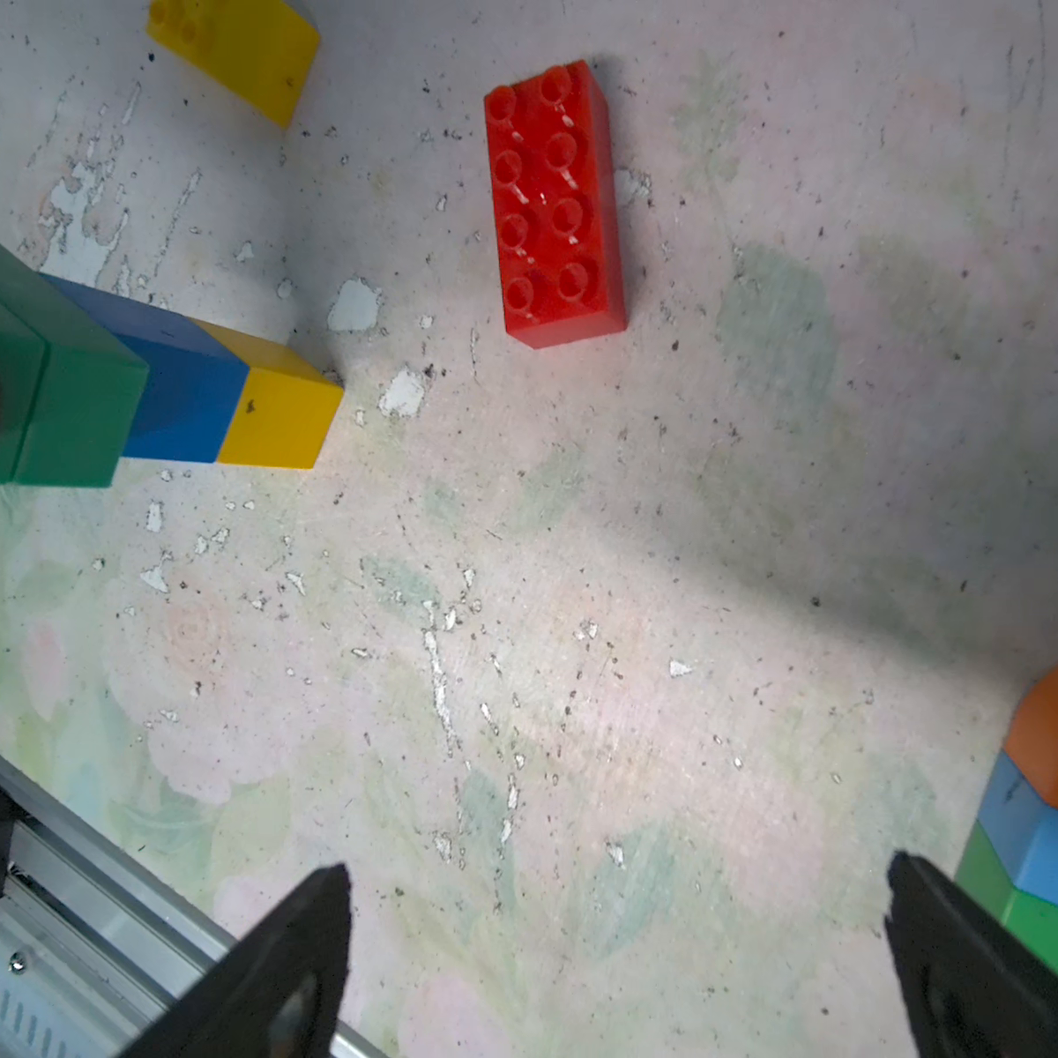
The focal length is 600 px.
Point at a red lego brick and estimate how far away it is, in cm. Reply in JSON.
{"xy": [547, 115], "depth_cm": 16.5}
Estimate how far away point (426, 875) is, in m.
0.22
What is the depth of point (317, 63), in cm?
21.0
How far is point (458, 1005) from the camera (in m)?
0.22
